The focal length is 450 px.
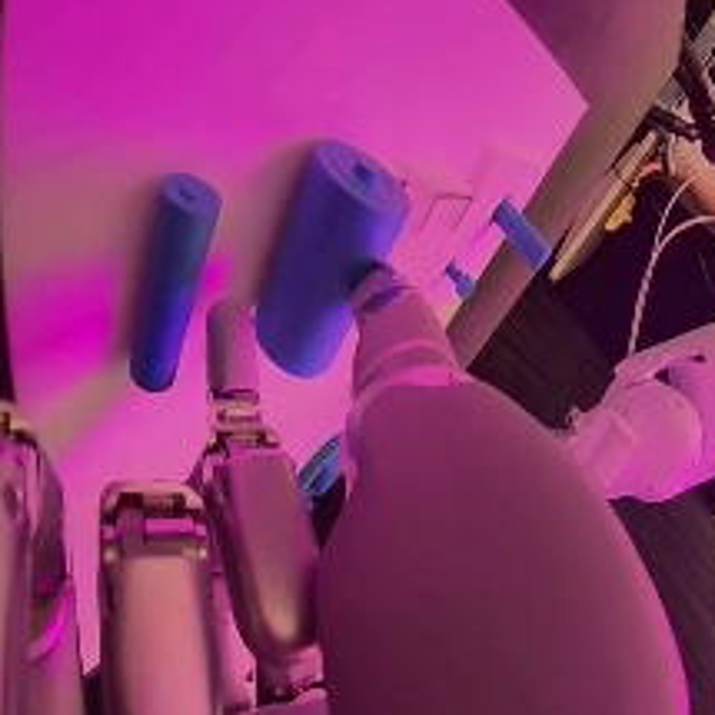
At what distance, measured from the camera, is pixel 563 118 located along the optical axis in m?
0.293

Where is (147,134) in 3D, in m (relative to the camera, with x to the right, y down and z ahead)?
(-0.044, -0.040, 0.087)

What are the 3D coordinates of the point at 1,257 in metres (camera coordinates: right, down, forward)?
(-0.072, -0.019, 0.074)

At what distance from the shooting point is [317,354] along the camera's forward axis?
15.4 centimetres

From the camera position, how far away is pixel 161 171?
0.313 ft

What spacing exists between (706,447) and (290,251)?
40.2cm

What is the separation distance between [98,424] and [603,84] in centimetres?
41.1

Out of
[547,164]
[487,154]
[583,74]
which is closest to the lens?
[487,154]

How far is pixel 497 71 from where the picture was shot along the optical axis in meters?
0.183

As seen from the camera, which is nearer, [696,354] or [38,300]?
[38,300]

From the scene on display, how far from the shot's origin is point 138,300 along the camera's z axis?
0.114 metres

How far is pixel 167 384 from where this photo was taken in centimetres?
11.9

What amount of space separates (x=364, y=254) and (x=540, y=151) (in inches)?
9.06

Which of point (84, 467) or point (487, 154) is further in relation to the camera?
point (487, 154)

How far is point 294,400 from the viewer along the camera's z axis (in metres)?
0.249

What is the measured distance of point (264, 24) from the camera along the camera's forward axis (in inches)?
3.62

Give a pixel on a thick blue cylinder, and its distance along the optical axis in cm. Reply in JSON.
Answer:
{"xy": [330, 251], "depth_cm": 13.2}

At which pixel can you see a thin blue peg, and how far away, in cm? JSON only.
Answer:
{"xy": [167, 274], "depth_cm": 9.8}

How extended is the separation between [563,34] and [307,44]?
0.598ft
